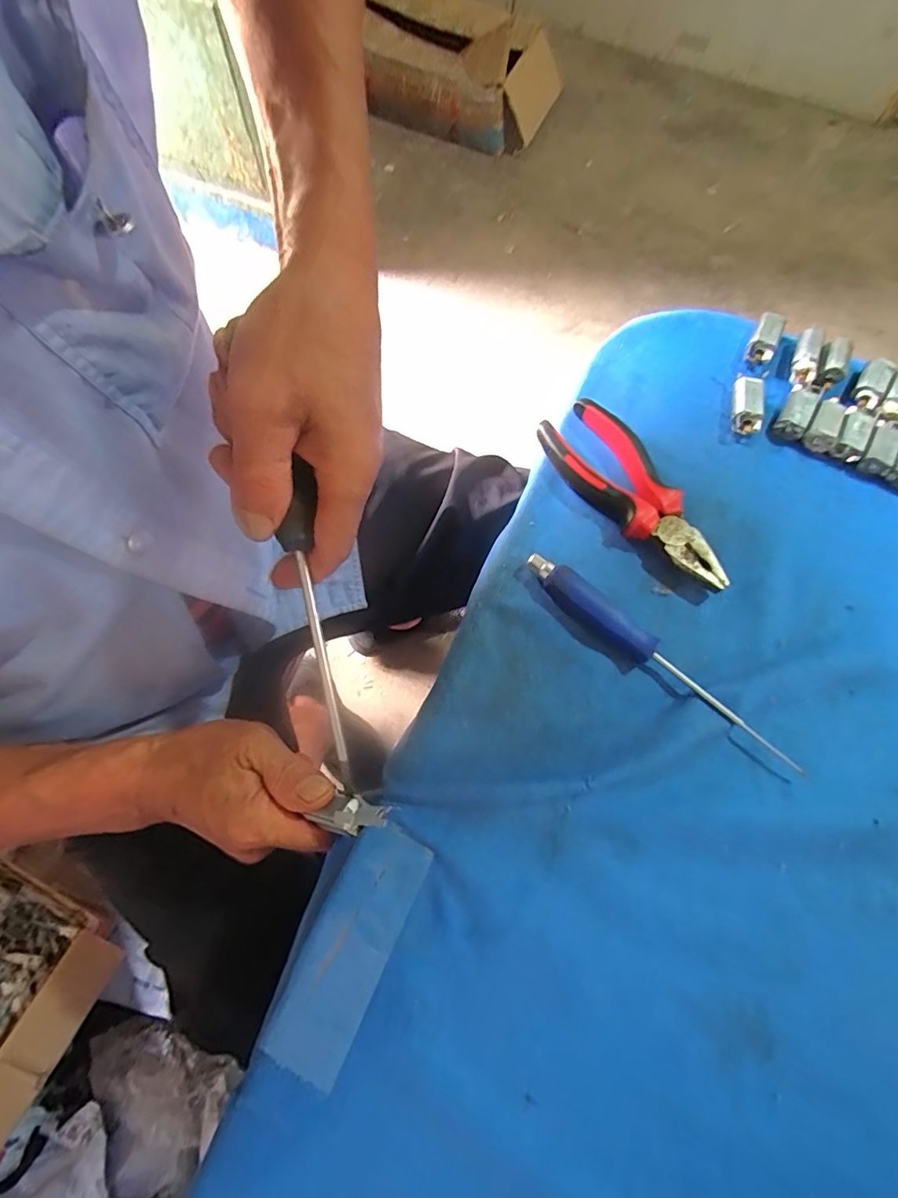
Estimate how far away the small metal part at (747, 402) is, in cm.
36.3
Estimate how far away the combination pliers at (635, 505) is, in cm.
32.9
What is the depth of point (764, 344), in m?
0.379
